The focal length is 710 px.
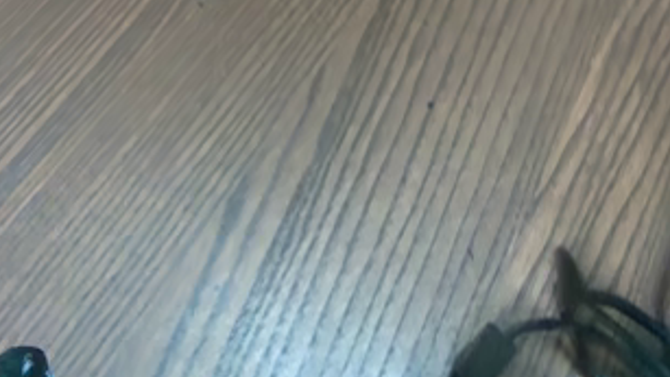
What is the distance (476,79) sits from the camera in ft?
1.14

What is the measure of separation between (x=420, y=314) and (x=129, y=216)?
5.10 inches

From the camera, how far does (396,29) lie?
1.186 ft

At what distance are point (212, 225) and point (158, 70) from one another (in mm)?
89

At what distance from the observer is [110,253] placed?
30.5 centimetres

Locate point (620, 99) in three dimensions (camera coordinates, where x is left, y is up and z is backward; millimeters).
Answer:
(-143, 45, -341)

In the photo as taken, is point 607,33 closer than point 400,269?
No

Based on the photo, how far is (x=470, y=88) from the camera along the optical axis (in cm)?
34.4

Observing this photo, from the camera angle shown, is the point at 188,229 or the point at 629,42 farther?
the point at 629,42

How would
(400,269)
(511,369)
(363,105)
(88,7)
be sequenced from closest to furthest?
(511,369) < (400,269) < (363,105) < (88,7)

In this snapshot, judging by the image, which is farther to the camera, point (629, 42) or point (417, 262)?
point (629, 42)

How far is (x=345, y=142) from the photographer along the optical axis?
33.0cm

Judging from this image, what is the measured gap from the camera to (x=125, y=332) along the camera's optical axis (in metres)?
0.29

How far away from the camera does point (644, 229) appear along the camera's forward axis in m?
0.31

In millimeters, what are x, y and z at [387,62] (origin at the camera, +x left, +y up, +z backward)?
(-27, 63, -351)

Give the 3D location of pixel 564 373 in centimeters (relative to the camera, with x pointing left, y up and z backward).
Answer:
(-9.1, -7.4, -27.9)

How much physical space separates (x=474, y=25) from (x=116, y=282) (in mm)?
212

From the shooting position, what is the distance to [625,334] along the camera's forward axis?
0.29 metres

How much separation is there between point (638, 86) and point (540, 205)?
0.299ft

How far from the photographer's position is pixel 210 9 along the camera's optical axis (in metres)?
0.37

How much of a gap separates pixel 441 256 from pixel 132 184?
13.8 cm

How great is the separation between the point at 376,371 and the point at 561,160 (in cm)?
13.1

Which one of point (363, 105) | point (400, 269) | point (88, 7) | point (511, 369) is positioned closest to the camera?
point (511, 369)
